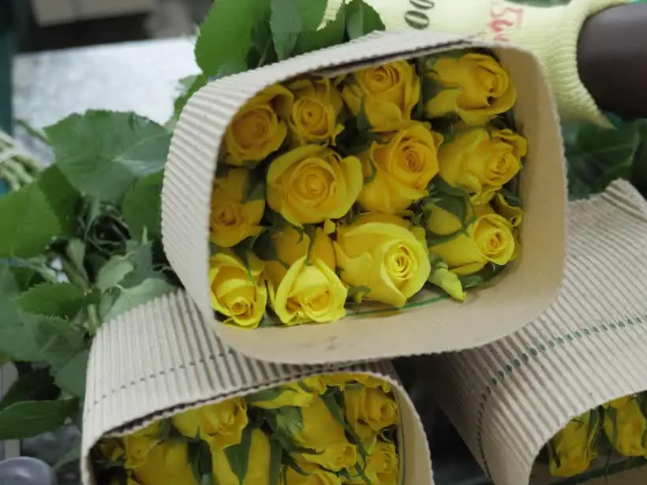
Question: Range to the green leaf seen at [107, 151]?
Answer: Its depth is about 83.0 cm.

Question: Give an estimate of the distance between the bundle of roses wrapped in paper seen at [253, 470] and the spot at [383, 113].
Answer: roughly 21.2 cm

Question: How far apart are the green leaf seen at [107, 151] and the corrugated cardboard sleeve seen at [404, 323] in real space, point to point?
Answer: Around 25.2 cm, point to point.

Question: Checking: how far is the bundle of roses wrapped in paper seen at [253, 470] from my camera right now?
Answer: Looks like 72.5 cm.

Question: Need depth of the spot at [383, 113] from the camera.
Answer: The depth is 70.2 cm.

